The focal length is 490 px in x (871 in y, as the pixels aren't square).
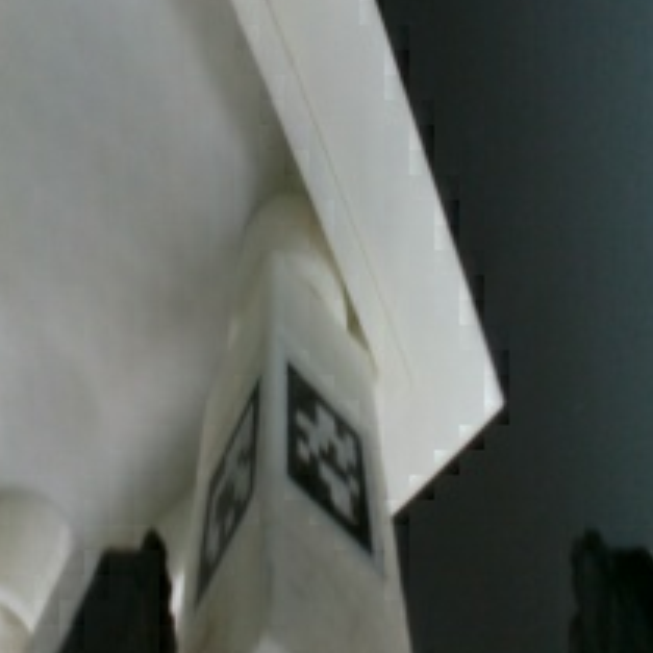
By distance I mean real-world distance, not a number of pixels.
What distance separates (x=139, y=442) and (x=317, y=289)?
0.08 m

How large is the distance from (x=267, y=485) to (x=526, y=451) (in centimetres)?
13.6

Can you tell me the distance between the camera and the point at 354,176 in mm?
126

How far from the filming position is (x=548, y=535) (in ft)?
0.65

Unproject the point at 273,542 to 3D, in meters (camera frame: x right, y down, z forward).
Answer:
(-0.009, 0.020, 0.081)

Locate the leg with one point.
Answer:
(298,445)

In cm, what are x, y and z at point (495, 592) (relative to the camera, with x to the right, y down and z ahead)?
(7.0, 6.2, 20.5)

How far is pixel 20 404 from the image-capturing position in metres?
0.17

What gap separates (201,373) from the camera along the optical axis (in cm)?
17.0

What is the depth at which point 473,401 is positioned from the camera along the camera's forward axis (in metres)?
0.15

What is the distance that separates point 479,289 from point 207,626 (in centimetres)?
11.6

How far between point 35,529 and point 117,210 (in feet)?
0.24

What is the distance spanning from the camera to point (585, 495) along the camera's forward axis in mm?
194

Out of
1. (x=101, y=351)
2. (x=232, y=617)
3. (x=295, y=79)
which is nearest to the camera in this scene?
(x=232, y=617)

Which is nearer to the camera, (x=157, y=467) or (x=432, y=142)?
(x=432, y=142)

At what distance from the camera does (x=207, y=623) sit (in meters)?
0.09

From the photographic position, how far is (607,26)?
0.15 metres

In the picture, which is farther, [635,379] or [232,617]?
[635,379]
